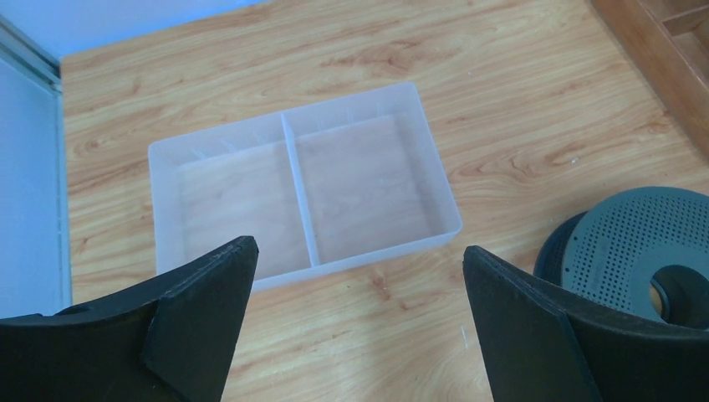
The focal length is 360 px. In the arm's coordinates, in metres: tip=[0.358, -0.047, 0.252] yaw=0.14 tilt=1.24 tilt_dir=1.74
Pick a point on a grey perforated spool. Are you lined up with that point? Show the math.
Grey perforated spool: at (641, 234)
Spot straight below the gripper: (375, 305)
Error right in the image ≈ 0.236 m
Error up in the image ≈ 0.058 m
Image right, in the arm's axes = (cos(yaw), sin(yaw)) = (cos(0.14), sin(0.14)) = (0.990, 0.140)
Image up, in the arm's axes = (-sin(yaw), cos(yaw)) = (-0.140, 0.990)
Move = error right × image right + error up × image up = 0.236 × (0.990, 0.140) + 0.058 × (-0.140, 0.990) = (0.226, 0.090) m
Target = tip + move = (0.358, -0.047) + (0.226, 0.090) = (0.584, 0.043) m
Distance to move = √(0.226² + 0.090²) = 0.243 m
Lined up (within 0.02 m)? 0.243 ≥ 0.02, so no
